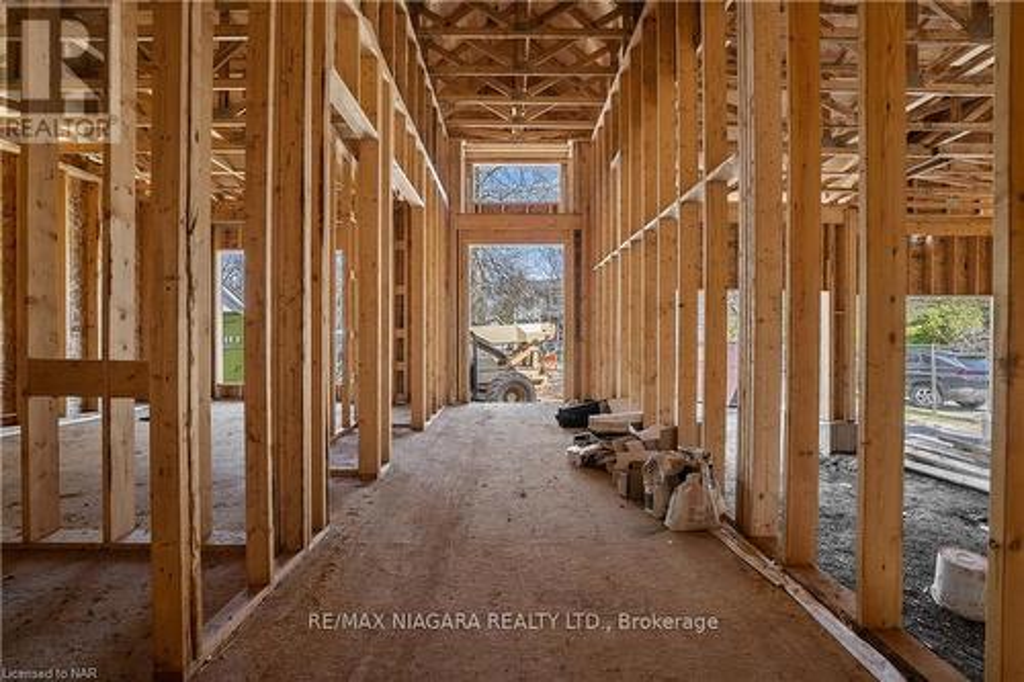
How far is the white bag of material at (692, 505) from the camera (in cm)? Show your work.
Edge pixels: (693, 472), (693, 531)
Actual size: about 28.6 cm
Size in pixels = 531 - 472 = 59 px
Focal length: about 620 px
Depth = focal length * actual size / size in pixels = 620 * 28.6 / 59 = 300.5 cm
